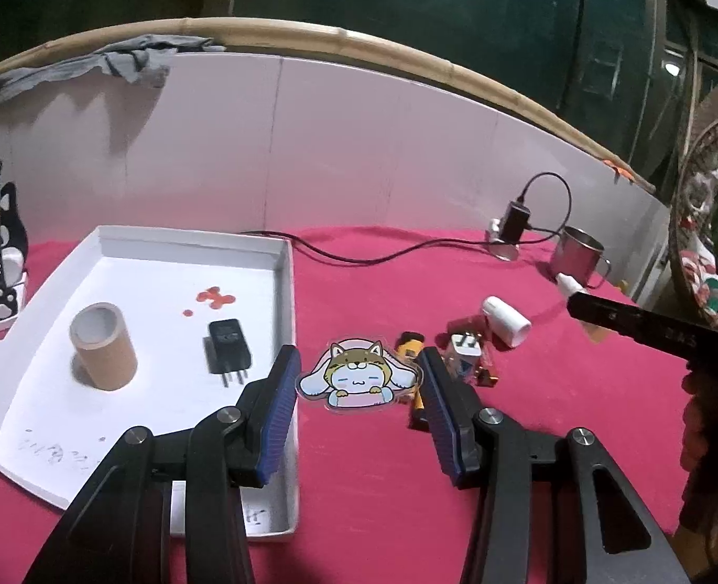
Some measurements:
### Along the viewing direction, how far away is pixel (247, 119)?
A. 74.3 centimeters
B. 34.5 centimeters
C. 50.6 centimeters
B. 34.5 centimeters

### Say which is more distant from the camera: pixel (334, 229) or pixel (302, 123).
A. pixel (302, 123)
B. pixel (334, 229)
B. pixel (334, 229)

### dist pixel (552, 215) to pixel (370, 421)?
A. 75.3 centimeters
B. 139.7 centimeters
A. 75.3 centimeters

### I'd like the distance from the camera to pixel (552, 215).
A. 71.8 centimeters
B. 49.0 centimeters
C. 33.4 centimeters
A. 71.8 centimeters

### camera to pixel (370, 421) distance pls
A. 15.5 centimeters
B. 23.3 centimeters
B. 23.3 centimeters

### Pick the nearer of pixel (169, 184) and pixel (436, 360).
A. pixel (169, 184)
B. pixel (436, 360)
B. pixel (436, 360)

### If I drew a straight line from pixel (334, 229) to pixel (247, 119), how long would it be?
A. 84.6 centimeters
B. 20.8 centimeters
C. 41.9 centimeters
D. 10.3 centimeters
B. 20.8 centimeters

